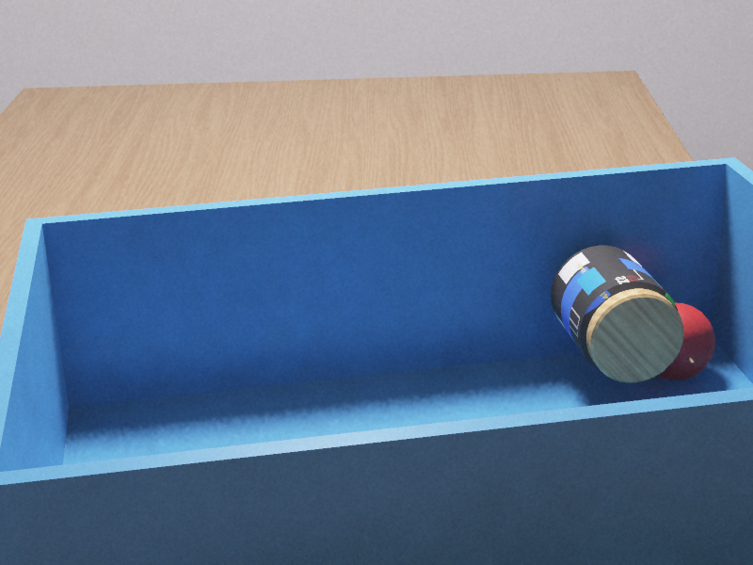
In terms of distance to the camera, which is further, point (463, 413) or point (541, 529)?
point (463, 413)

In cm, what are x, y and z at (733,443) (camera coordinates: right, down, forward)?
(20.8, 9.4, 76.7)

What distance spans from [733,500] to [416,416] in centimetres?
34.9

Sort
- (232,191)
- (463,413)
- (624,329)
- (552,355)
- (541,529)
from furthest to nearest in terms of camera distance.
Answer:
1. (232,191)
2. (552,355)
3. (463,413)
4. (624,329)
5. (541,529)

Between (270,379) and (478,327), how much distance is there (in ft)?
0.612

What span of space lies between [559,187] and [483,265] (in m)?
0.092

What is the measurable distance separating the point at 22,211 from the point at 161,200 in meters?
0.163

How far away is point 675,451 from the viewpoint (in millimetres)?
762

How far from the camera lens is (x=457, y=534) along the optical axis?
2.495 feet

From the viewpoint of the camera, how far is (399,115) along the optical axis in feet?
6.098

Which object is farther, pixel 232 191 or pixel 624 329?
pixel 232 191

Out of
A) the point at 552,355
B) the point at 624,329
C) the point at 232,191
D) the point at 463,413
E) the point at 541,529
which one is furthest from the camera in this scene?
the point at 232,191

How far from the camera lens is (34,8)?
3.415 metres

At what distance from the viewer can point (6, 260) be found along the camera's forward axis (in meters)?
1.421

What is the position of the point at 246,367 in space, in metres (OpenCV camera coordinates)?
(-0.112, 0.073, 1.128)

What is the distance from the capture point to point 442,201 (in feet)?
3.595

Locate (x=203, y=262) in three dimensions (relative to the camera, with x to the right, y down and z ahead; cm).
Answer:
(-14.2, -1.7, 108.3)

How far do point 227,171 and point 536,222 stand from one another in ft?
2.098

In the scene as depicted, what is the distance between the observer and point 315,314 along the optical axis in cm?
111.9

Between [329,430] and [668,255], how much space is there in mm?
338

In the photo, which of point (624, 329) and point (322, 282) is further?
point (322, 282)

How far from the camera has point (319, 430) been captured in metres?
1.066

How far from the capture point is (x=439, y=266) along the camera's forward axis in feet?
3.674
